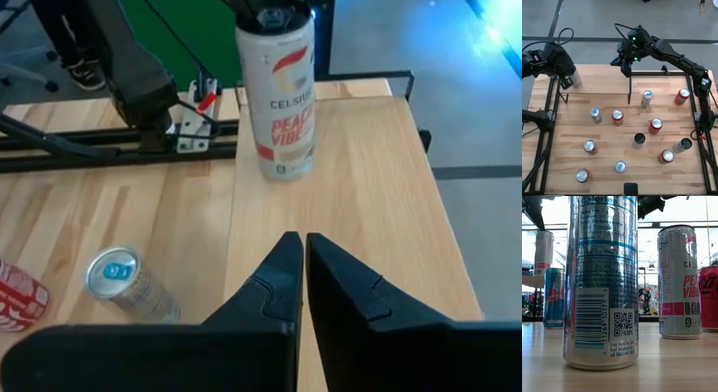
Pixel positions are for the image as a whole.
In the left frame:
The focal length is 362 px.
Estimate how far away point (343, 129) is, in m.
0.40
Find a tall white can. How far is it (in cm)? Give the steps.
Location: (277, 92)
Edges: (244, 88), (313, 88)
Apparent span = 313 - 244 = 69 px
Real span ≈ 5.8 cm
Distance from the camera = focal length × real span / apparent span = 362 × 5.8 / 69 = 30.4 cm
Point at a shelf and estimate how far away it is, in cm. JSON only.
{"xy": [367, 183], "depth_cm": 35.0}
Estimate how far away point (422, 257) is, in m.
0.30
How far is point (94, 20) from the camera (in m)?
0.44
